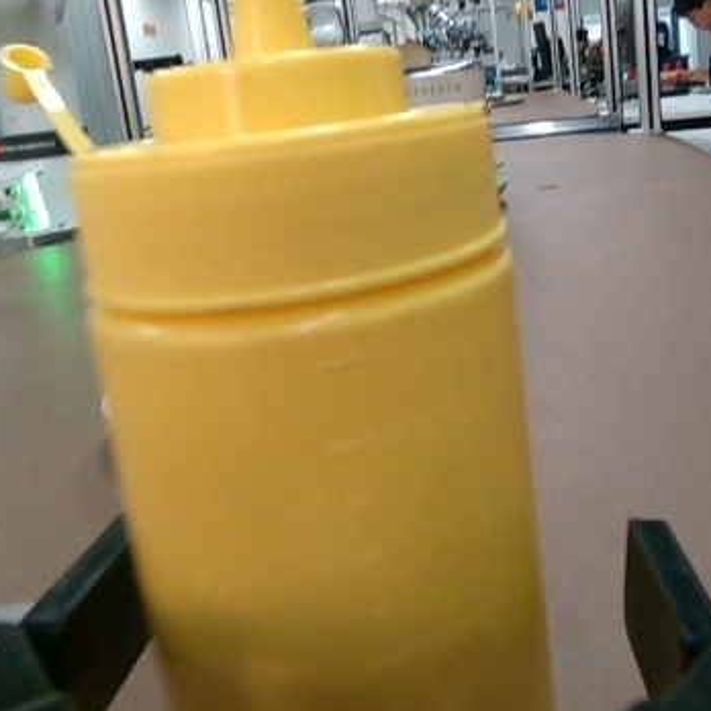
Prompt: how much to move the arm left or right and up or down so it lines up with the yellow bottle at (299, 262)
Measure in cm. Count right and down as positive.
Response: [-0.8, -6.6]

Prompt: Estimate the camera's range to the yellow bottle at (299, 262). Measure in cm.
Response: 9.2

